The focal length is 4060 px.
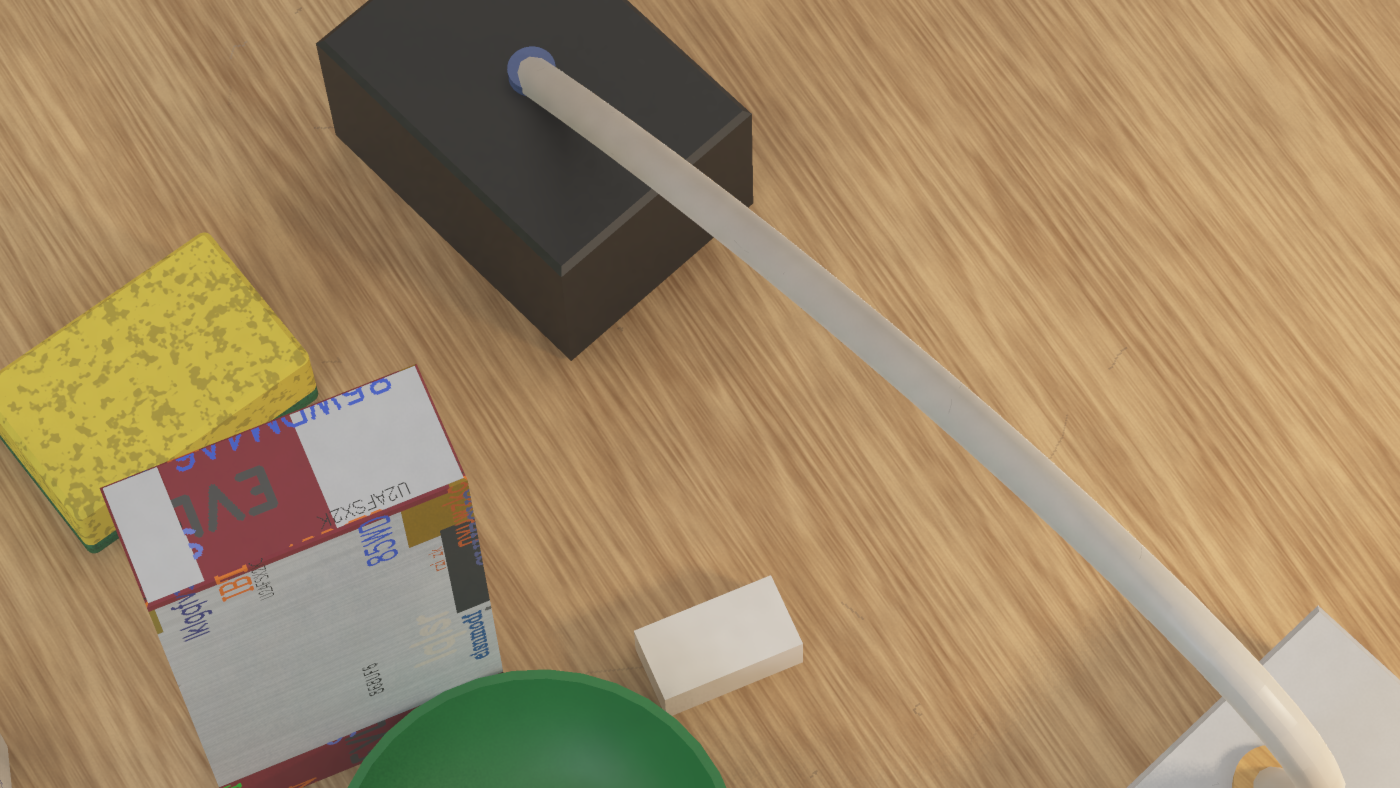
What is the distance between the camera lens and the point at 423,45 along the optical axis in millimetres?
1275

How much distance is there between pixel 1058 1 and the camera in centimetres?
135.3

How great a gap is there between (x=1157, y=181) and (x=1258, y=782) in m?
0.235

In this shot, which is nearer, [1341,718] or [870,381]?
[1341,718]

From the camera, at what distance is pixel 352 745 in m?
1.231

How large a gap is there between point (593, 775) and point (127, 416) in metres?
0.184

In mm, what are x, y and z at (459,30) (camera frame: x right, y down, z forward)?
(-76, -114, 1277)

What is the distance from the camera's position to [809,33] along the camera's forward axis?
4.428 feet

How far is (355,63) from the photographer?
4.177 feet

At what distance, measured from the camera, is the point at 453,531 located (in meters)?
1.119

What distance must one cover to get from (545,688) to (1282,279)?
27.9 centimetres

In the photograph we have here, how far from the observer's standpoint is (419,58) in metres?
1.273

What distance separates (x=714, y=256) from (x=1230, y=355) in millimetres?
169

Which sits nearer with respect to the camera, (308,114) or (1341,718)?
(1341,718)

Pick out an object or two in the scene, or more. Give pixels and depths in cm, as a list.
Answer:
- sponge (149, 382): 126.8 cm

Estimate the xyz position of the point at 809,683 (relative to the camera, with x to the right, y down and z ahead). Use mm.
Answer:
(34, 90, 1257)

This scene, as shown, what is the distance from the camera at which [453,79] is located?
4.167 ft
